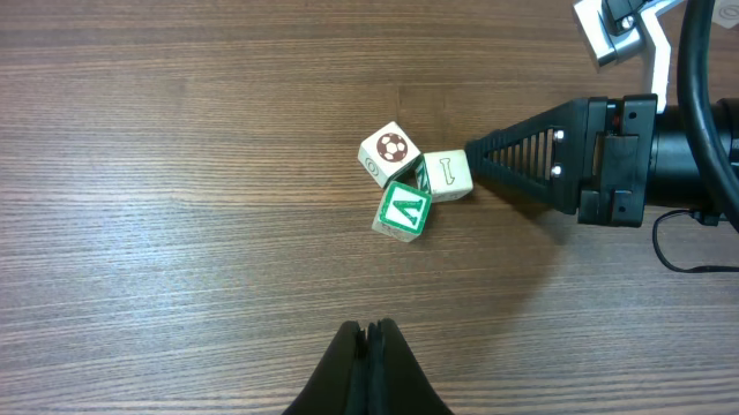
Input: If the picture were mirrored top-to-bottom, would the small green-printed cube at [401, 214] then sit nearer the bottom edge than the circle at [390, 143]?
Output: No.
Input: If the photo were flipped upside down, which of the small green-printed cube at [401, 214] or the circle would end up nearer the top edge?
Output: The small green-printed cube.
